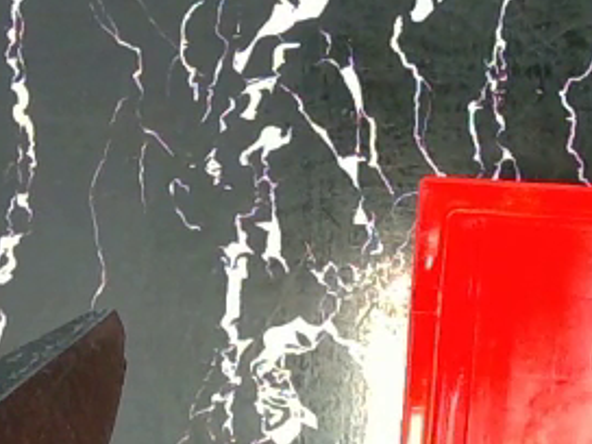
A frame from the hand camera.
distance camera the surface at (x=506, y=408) approximately 0.305m
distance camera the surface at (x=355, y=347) approximately 0.325m
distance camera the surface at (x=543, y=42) approximately 0.306m
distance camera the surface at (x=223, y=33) approximately 0.345m
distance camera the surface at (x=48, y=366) approximately 0.119m
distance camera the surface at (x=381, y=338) approximately 0.322m
